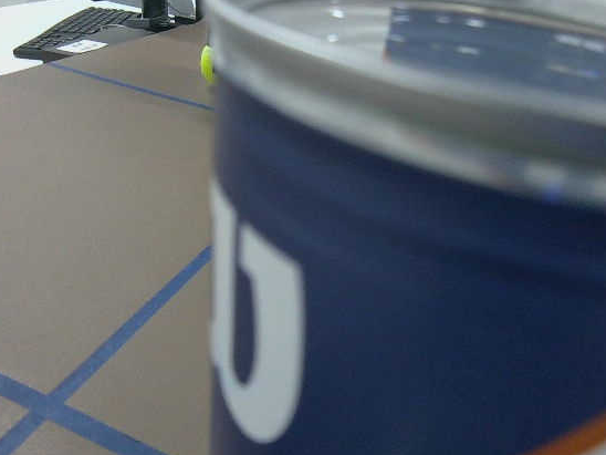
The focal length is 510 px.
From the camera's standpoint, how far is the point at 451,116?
145mm

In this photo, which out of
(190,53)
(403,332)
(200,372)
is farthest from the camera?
(190,53)

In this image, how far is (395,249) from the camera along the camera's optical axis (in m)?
0.12

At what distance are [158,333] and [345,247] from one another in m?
0.20

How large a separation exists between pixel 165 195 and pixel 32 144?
15.4 cm

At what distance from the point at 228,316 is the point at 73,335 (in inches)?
6.78

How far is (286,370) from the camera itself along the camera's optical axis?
0.13 meters

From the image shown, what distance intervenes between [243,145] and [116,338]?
0.594ft

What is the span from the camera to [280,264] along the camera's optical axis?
13.6 centimetres

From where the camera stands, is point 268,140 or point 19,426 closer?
point 268,140

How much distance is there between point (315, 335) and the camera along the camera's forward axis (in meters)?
0.12

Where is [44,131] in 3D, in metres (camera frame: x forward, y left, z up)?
(0.504, 0.254, 0.095)

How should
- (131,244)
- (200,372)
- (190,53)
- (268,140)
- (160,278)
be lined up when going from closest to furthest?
(268,140) → (200,372) → (160,278) → (131,244) → (190,53)

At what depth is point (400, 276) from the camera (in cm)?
11.9

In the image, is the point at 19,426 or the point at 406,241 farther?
the point at 19,426

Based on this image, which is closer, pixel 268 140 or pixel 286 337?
pixel 286 337

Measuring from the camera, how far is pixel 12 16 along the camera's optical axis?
1.25 meters

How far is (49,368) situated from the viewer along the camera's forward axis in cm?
26.9

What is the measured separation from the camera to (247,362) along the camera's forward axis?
14.4 centimetres

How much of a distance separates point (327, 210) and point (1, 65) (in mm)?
1029

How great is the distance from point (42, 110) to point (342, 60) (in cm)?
49.5

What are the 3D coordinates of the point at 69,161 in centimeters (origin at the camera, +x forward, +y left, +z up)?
(45.8, 20.9, 5.9)

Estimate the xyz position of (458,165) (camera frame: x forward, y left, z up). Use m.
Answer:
(0.128, -0.039, 0.016)
